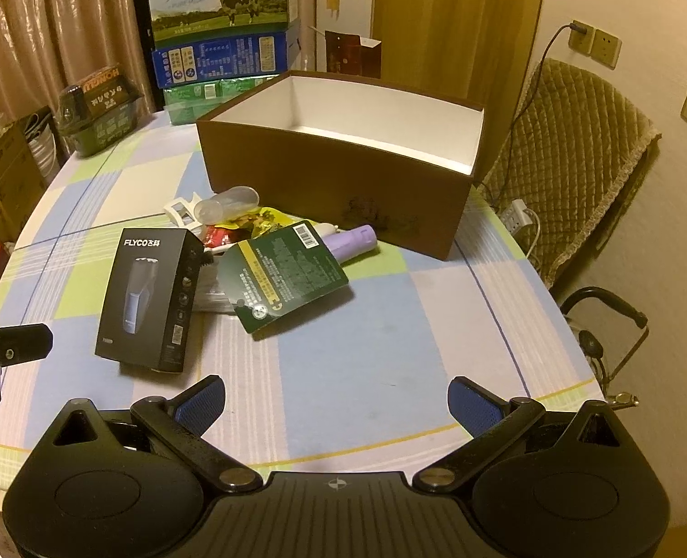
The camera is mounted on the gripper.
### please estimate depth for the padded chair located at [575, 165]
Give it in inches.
25.1 inches

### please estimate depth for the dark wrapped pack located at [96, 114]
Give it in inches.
19.5 inches

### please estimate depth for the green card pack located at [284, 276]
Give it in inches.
12.2 inches

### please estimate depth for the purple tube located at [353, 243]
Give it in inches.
14.2 inches

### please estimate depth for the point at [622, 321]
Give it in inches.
24.9 inches

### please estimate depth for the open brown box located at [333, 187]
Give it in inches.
14.3 inches

